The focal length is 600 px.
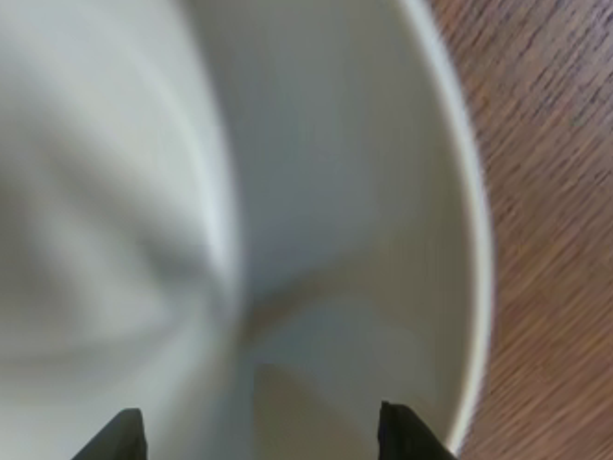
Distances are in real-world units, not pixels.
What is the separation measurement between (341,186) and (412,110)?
0.066 ft

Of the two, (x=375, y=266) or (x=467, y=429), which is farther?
(x=467, y=429)

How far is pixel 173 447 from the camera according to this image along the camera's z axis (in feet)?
0.489

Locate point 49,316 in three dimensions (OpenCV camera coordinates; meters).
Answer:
(-0.059, 0.020, 0.133)

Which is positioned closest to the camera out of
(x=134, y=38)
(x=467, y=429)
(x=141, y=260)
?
(x=134, y=38)

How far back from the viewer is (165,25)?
107 mm

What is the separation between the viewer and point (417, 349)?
13.7 cm

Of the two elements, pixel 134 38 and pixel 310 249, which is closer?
pixel 134 38

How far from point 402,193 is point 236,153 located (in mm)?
34

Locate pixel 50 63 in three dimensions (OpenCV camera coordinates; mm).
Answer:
(-49, -31, 109)

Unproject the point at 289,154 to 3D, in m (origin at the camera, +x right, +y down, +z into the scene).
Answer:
(-0.004, -0.015, 0.120)

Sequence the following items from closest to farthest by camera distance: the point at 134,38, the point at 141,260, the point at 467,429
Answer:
1. the point at 134,38
2. the point at 141,260
3. the point at 467,429

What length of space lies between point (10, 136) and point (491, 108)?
0.311 ft

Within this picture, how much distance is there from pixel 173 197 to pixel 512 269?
7.6 cm

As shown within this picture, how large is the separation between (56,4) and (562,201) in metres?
0.107

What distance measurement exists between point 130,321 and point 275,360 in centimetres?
3.5

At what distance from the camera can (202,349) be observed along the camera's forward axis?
0.139 m

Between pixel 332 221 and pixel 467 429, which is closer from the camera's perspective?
pixel 332 221

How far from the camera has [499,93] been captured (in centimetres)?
11.8

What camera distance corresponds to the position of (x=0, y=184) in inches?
4.70

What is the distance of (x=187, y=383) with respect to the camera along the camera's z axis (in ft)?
0.468

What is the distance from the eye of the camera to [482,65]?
11.5cm

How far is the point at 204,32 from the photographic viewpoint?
10.8cm
